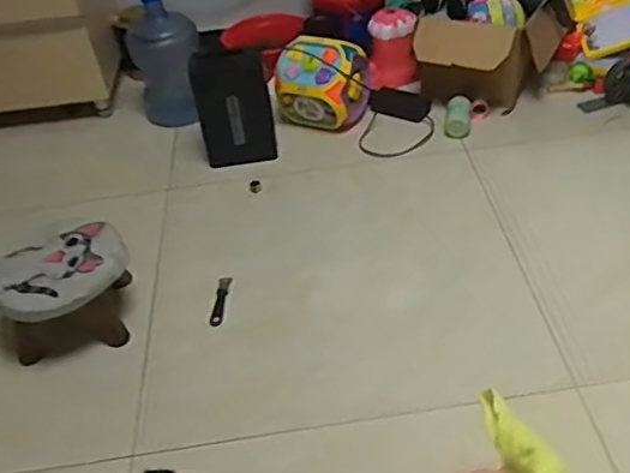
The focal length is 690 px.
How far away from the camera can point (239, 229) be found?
175.0cm

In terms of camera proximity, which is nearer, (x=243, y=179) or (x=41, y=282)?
(x=41, y=282)

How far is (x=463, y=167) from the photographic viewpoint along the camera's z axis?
1.84 metres

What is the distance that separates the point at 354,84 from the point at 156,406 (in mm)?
1013

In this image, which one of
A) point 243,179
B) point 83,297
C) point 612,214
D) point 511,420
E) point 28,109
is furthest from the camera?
point 28,109

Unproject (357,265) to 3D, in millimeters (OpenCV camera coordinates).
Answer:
(106, 74, 1722)

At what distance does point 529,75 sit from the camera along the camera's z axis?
6.841 ft

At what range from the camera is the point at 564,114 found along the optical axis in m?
2.01

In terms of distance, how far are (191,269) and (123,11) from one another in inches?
37.06

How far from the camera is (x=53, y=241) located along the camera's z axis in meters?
1.42

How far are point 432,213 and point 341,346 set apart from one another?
510 mm

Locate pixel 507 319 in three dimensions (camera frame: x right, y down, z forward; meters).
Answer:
(0.399, 0.173, 1.410)

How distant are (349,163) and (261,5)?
785 millimetres

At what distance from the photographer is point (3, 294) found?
4.344ft

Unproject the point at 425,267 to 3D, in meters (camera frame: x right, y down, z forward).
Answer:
(0.255, 0.071, 1.580)

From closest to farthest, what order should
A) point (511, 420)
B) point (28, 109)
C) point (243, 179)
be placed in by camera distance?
point (511, 420) → point (243, 179) → point (28, 109)

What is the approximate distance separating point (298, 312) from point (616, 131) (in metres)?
1.07

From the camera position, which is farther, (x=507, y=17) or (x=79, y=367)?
(x=507, y=17)

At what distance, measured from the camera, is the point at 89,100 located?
2047mm

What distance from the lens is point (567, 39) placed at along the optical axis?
209.8cm

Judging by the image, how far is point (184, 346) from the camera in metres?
1.44

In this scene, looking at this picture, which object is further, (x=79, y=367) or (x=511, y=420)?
(x=79, y=367)

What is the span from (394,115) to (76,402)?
1.13 meters
